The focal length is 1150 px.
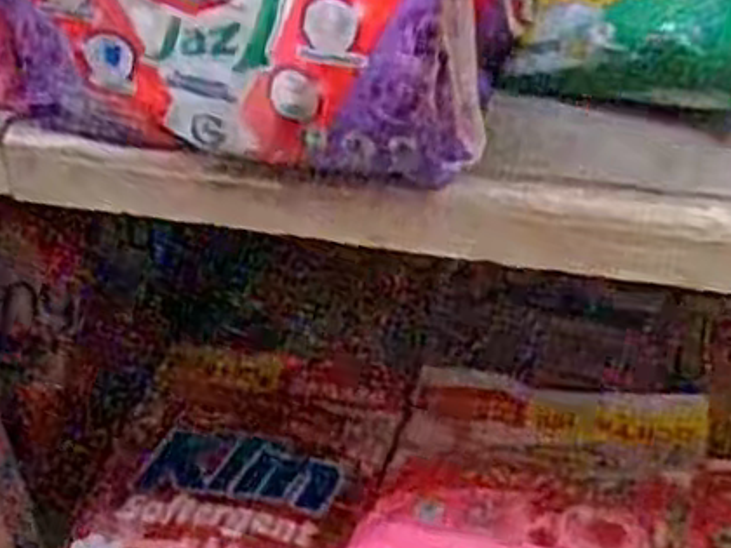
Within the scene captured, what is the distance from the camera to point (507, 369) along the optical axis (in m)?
0.684

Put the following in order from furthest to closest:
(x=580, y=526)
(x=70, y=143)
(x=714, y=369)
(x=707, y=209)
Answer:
1. (x=714, y=369)
2. (x=580, y=526)
3. (x=70, y=143)
4. (x=707, y=209)

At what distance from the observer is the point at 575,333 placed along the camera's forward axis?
0.695 metres

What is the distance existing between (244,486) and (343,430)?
6.9cm

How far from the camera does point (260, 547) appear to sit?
56.5cm

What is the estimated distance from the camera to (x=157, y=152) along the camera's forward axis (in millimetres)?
362

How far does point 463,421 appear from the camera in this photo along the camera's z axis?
0.651 m

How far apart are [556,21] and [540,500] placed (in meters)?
0.237

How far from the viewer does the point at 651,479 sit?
1.921 feet

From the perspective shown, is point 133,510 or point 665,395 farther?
point 665,395

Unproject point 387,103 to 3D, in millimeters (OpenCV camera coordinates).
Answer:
(6, -46, 311)

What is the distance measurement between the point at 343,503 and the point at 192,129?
0.991 ft

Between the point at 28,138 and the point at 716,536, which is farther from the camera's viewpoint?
the point at 716,536

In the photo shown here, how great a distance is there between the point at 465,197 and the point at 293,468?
316mm

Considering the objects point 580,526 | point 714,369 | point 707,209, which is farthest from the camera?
point 714,369

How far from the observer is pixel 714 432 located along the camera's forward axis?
2.108 ft

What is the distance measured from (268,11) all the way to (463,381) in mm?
397

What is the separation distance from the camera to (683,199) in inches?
12.72

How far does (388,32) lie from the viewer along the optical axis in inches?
11.86

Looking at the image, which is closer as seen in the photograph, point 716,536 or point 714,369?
point 716,536

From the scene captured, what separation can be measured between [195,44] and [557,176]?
4.30 inches

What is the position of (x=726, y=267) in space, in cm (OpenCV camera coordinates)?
(10.0, -0.2, 32.0)

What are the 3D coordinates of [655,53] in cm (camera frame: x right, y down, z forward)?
(8.8, -6.7, 35.3)
